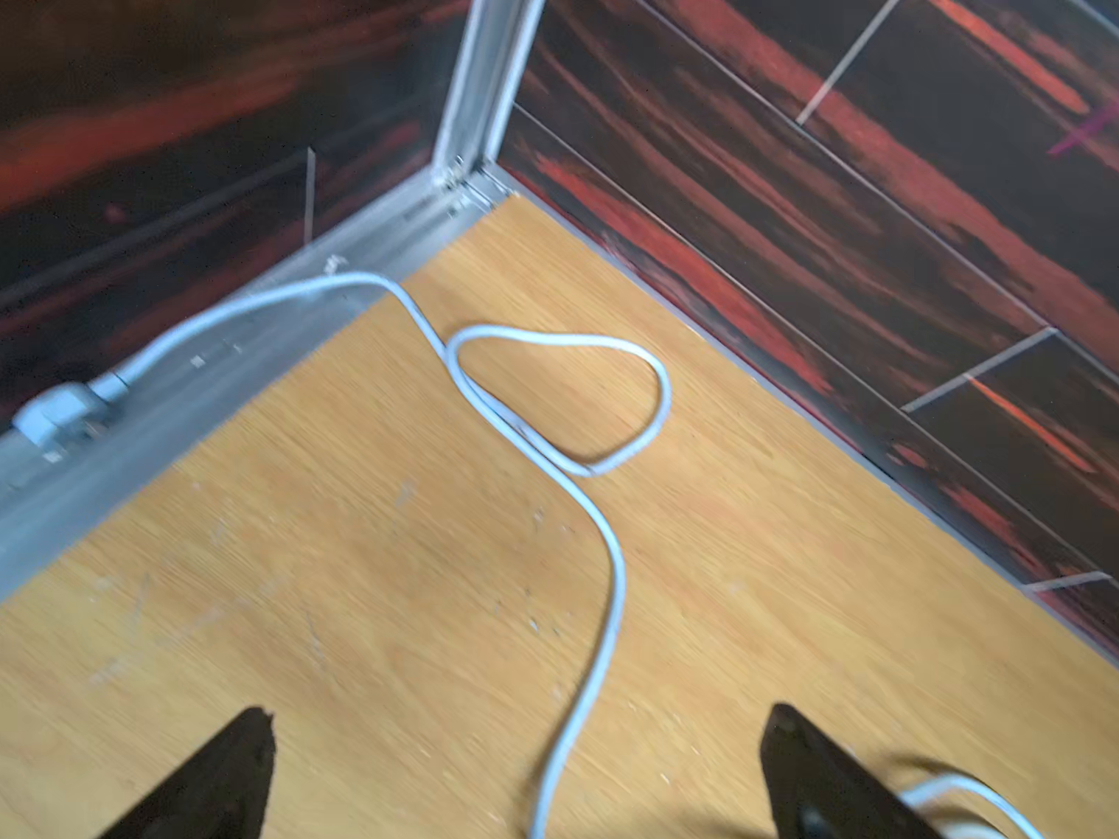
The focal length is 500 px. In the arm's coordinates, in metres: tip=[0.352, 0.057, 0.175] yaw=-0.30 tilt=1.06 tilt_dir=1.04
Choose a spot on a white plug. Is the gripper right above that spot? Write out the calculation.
White plug: pixel (65, 415)
Where the gripper would land: (371, 754)
Offset right in the picture ≈ -0.174 m
Offset up in the picture ≈ 0.143 m
Picture right, in the arm's axes = (cos(yaw), sin(yaw)) = (cos(-0.30), sin(-0.30)) = (0.955, -0.296)
Picture up, in the arm's axes = (-sin(yaw), cos(yaw)) = (0.296, 0.955)
Move = offset right · picture right + offset up · picture up = -0.174 · (0.955, -0.296) + 0.143 · (0.296, 0.955) = (-0.124, 0.188) m
Goal = tip + move = (0.352, 0.057) + (-0.124, 0.188) = (0.228, 0.245) m
Length of the move = √((-0.124)² + 0.188²) = 0.225 m
Lined up (within 0.02 m)? 0.225 ≥ 0.02, so no
